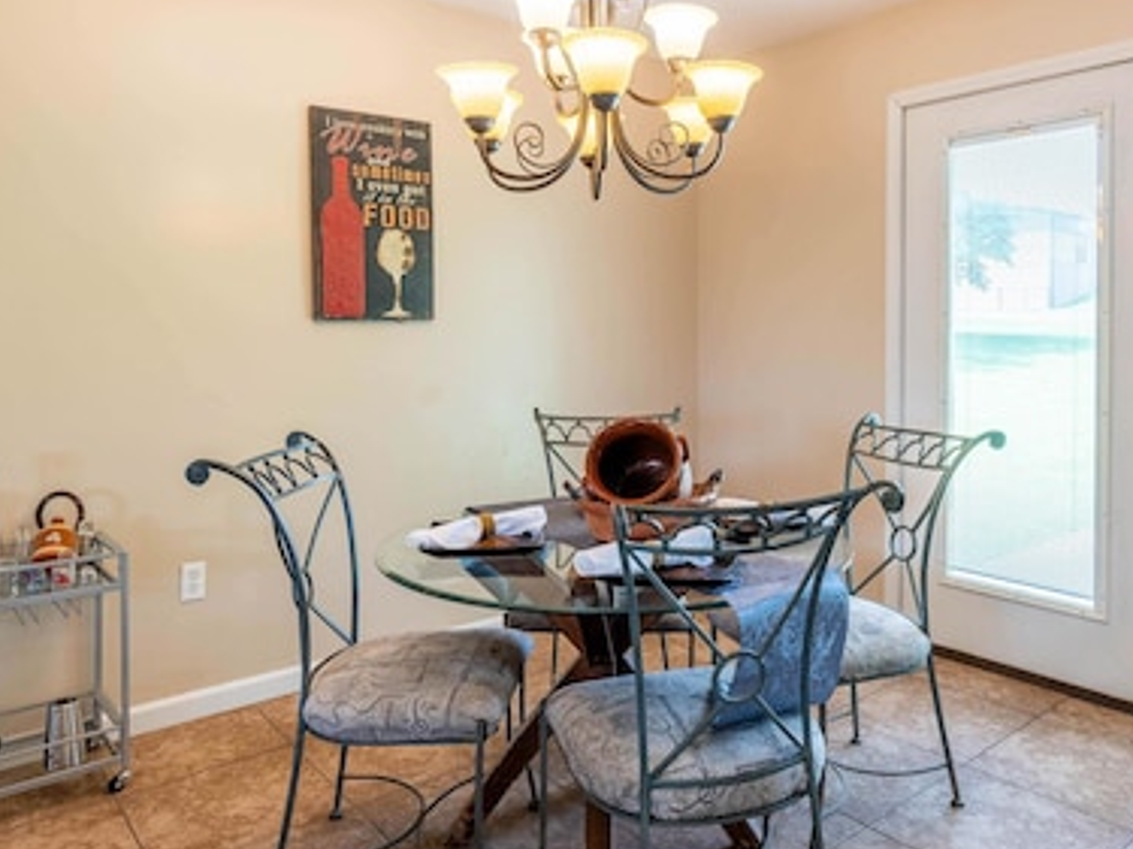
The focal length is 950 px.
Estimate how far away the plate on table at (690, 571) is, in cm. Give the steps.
Edges: (658, 574), (734, 567)
Actual span: about 14.6 cm
Span in pixels = sqrt((734 - 658)^2 + (574 - 567)^2) = 76 px
Depth = focal length * actual span / span in pixels = 950 * 14.6 / 76 = 182.5 cm
